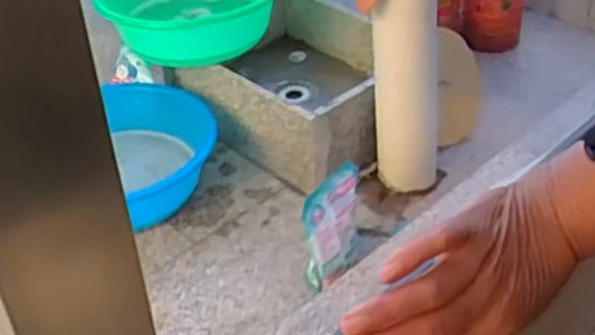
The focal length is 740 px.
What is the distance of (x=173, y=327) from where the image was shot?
1.215 m

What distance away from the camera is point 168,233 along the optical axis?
1377 millimetres

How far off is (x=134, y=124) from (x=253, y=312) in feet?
1.871

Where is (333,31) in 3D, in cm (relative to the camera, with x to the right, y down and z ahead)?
(8.1, -31.0, 168.0)

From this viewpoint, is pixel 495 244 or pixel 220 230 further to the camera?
pixel 220 230

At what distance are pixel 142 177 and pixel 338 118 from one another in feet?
1.341

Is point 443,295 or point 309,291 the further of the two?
point 309,291

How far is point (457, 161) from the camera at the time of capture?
57.20 inches

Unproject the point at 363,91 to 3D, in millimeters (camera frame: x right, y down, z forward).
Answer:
(120, -140, 1353)

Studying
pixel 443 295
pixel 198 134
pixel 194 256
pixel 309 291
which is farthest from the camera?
pixel 198 134

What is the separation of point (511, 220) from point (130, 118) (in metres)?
1.227

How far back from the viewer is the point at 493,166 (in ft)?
4.280

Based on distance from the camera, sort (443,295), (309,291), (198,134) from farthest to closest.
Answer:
(198,134)
(309,291)
(443,295)

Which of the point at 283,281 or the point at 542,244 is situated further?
the point at 283,281

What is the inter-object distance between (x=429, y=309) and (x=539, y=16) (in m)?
1.581

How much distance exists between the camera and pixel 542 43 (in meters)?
1.793

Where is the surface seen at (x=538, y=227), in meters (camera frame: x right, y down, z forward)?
(0.141, 0.035, 0.438)

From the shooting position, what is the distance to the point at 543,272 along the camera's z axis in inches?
17.13

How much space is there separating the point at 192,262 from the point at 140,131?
0.384 m

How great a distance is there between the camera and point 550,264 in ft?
1.438

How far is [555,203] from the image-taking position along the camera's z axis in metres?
0.439

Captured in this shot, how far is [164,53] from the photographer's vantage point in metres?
1.424

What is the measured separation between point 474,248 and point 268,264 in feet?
2.813
